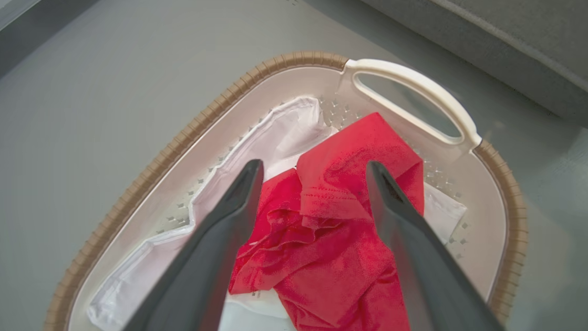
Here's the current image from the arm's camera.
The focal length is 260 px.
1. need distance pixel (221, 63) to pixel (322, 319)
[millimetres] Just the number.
356
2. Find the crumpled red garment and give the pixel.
(332, 258)
